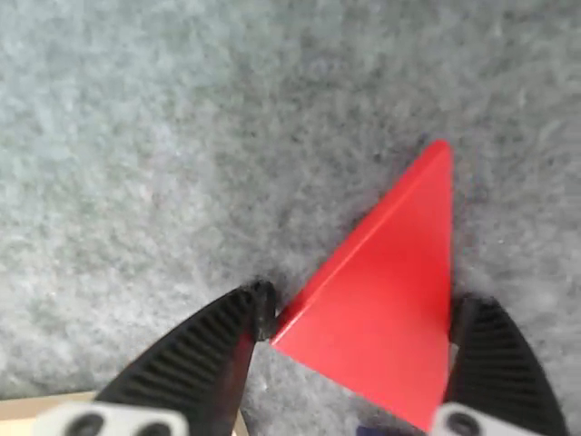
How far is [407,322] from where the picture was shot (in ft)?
0.376

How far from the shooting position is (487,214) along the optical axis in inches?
4.28

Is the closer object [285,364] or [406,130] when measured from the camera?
[406,130]

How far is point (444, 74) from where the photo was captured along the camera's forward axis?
0.310 ft

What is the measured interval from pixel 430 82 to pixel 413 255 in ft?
0.143

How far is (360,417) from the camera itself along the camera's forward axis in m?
0.140

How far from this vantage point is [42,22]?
9.4 centimetres

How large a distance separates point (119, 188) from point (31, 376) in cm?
8.3

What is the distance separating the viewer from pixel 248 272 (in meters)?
0.121

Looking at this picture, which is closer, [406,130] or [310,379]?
[406,130]

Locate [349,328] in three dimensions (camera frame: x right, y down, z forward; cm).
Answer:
(1.7, 3.2, 11.6)

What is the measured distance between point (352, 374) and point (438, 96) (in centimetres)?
8.0

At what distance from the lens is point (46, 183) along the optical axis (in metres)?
0.112

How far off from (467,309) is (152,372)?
0.259 feet

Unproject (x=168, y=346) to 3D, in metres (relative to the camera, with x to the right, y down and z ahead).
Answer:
(-0.027, 0.030, 0.094)

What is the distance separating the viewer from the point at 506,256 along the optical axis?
11.4cm

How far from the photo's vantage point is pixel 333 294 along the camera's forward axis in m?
0.112

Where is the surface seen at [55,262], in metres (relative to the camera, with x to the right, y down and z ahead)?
(-0.069, 0.014, 0.123)

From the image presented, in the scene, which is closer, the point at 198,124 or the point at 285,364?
the point at 198,124

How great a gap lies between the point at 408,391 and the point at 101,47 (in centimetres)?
12.3
